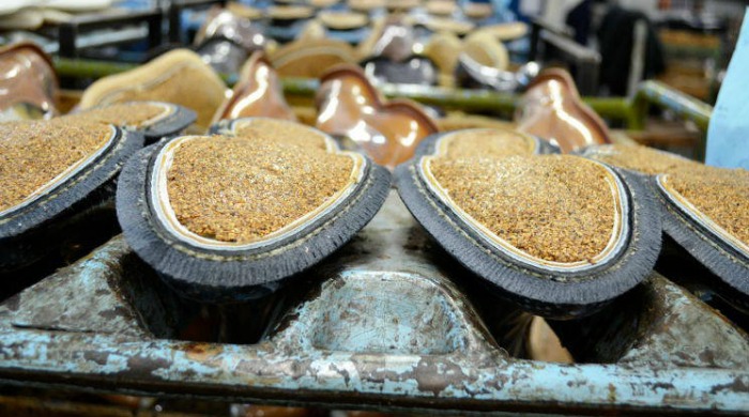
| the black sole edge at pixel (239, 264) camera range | 36.2 cm. |
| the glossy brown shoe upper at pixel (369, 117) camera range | 55.6 cm. |
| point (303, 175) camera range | 40.1 cm. |
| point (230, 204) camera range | 37.9 cm. |
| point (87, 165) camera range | 40.1 cm. |
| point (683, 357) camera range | 37.1 cm. |
